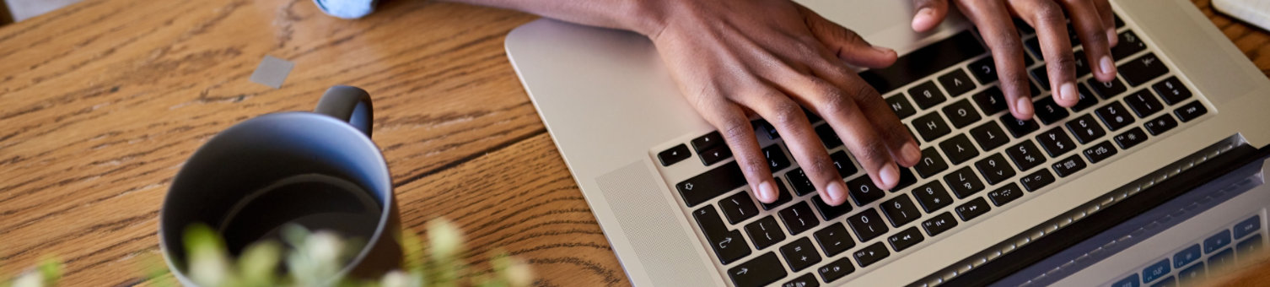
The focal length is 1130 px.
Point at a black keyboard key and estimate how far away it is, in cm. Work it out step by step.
Pixel: (925, 62)
Endpoints: (869, 84), (978, 40)
Span in the image = √((978 − 869)² + (84 − 40)²) = 118 px
Physical span ≈ 6.3 cm
Depth = focal length × physical span ÷ span in the image = 1130 × 6.3 ÷ 118 = 60.3 cm
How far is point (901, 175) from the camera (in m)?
0.562
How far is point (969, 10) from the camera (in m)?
0.631
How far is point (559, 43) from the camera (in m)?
0.613
